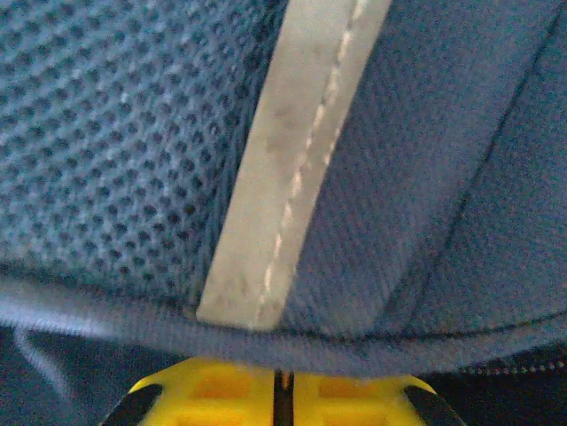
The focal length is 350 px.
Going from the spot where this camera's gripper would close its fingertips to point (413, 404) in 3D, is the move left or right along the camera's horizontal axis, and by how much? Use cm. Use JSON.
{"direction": "right", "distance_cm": 2.1}

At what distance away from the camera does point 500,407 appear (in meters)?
0.107

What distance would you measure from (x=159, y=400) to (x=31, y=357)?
76 millimetres

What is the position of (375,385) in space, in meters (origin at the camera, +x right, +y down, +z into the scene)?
(0.017, 0.032, 0.066)

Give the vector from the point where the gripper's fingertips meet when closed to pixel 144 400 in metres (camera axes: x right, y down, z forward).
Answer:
(-0.024, -0.004, -0.034)

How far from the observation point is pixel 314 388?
2.51 inches

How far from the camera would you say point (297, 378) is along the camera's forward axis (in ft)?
0.220

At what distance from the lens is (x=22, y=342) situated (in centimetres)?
10.7

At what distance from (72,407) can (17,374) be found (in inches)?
0.78

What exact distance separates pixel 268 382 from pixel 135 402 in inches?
0.92

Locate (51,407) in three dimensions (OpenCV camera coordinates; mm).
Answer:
(-73, 60, 108)

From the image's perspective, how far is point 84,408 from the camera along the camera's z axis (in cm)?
10.9

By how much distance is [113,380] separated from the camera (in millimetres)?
109

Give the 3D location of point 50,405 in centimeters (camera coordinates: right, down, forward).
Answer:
(-7.3, 5.9, 10.8)

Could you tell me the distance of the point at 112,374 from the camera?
10.9cm

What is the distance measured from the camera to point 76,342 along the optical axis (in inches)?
4.28

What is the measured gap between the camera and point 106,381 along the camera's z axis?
0.358 ft

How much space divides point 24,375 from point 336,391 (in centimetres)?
10.1
